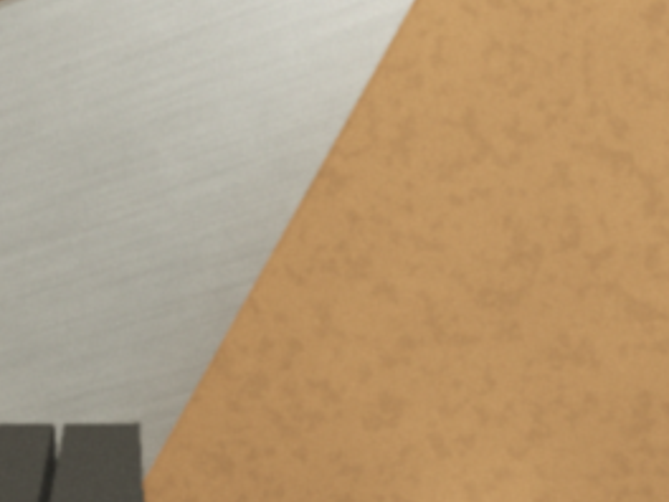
Give me the range from the camera to the box at (556,285). I need it in inches. Digits only. 4.7
Give me the range from the camera to pixel (211,348). I need it in inches. Digits only. 6.0
Give me the range from the camera to pixel (95,13). I need it in inches. Digits only. 5.8
Give me the range from the camera to pixel (186,226). I need it in inches. Digits only. 5.9
Give me the range from the camera to pixel (361,62). I need it in inches. Digits only. 5.8
Give me the range from the camera to pixel (561,29). I need it in inches. Digits only. 4.5
Find the distance between pixel (112,155) and the camera. I need it in inches. Digits only. 5.9
Based on this photo, what's the distance between pixel (186,226) and the box at (556,285) (inches)? Digits only. 2.4
